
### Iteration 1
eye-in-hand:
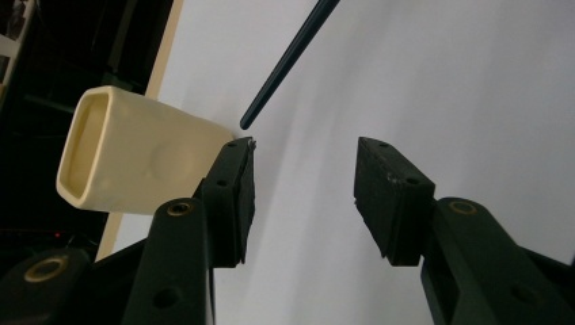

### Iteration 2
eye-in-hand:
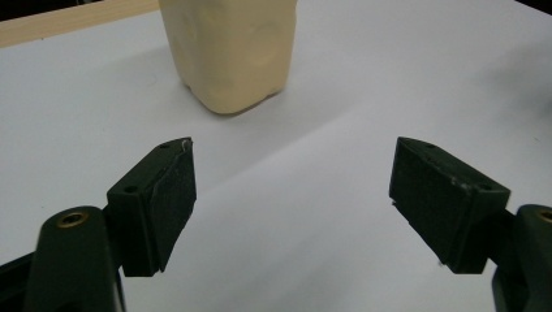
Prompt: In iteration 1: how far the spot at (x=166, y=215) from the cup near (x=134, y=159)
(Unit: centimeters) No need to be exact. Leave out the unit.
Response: 14

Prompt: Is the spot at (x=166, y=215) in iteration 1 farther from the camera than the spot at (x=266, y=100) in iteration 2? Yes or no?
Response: No.

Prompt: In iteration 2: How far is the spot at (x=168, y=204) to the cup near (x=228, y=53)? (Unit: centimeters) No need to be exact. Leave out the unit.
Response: 14

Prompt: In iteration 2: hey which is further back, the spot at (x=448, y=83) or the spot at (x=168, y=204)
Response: spot at (x=448, y=83)

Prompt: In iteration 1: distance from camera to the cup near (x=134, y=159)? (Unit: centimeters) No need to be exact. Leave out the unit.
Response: 20

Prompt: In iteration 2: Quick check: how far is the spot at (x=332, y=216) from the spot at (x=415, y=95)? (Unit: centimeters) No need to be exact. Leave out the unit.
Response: 17

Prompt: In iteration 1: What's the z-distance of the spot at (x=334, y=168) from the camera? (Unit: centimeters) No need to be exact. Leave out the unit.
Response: 20

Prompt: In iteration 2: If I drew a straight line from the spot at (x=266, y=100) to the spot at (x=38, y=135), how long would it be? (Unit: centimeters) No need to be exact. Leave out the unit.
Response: 19

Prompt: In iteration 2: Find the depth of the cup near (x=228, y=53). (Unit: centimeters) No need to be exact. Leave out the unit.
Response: 19

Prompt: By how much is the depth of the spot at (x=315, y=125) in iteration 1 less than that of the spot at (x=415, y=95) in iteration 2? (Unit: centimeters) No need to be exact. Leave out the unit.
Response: 6

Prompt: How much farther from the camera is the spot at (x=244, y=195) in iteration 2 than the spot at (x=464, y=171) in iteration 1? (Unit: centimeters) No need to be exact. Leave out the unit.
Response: 5

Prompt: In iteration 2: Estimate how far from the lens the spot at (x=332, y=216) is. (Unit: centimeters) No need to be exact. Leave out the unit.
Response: 20

